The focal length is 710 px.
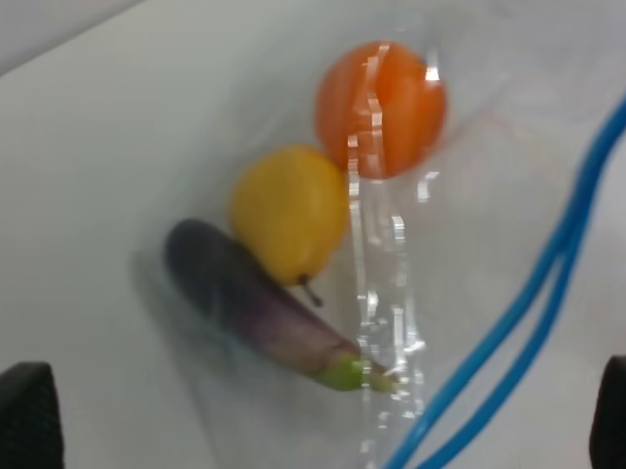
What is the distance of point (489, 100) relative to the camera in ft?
1.626

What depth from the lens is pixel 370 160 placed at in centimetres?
45.9

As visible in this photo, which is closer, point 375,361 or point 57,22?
point 375,361

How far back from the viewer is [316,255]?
0.429 metres

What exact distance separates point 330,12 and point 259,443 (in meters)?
0.334

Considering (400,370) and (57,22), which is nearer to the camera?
(400,370)

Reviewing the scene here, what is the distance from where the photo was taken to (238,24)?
564mm

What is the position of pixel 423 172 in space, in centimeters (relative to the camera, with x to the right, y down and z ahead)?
(7.3, -4.1, 47.1)

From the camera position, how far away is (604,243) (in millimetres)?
430

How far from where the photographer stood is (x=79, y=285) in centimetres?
45.4

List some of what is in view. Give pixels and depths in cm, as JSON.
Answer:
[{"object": "bag", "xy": [399, 244], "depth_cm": 44.5}]

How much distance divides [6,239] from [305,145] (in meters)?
0.210

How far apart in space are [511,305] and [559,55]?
20.0 cm

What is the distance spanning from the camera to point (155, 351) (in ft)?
1.396

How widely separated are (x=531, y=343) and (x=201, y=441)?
0.190 m

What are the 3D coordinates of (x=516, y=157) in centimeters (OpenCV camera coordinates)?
(13.2, -5.0, 46.9)

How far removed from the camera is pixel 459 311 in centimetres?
41.8
